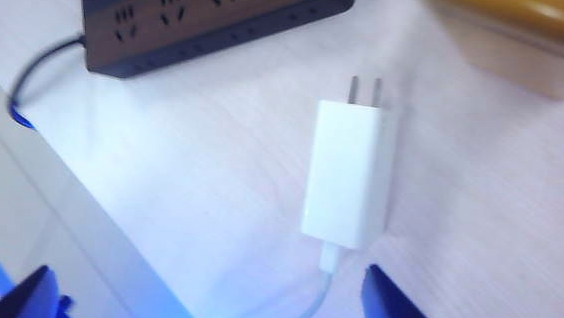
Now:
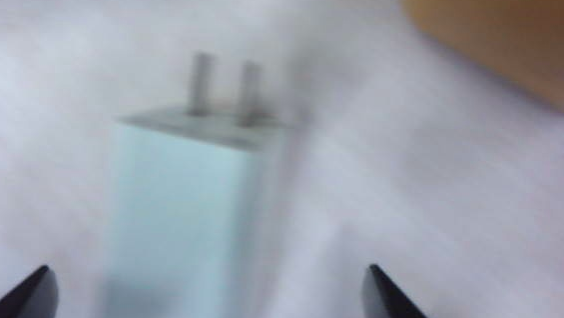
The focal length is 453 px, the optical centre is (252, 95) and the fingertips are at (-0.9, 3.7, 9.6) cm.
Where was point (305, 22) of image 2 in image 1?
[408, 61]
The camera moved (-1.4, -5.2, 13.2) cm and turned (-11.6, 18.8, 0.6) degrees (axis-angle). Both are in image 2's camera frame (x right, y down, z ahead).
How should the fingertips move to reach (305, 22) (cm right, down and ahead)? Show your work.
In image 1: (408, 61)
Lens distortion: small
With the camera's turn undone = (408, 61) rotated by (11.6, -18.8, -0.6) degrees = (255, -31)
Parallax in y = -31 - 22 = -53 px
Pixels from centre = -31 - 95 = -126 px
Depth = (focal length * move down - pixels from centre * move ahead) / parallax = (453 * (-5.2) - (-126) * 13.2) / (-53) = (-2355.6 - (-1663.2)) / (-53) = -692.4 / (-53) = 13.1 cm
Right of the camera = (x - centre x) * depth / focal length = (305 - 252) * 13.1 / 453 = 1.5 cm
Down from the camera = (y - centre y) * depth / focal length = (22 - 95) * 13.1 / 453 = -2.1 cm
Offset = (right, down, depth) - fingertips = (1.5, -2.1, 13.1) - (-0.9, 3.7, 9.6) = (2.4, -5.8, 3.5) cm
Would closing now pinch that exact spot? no
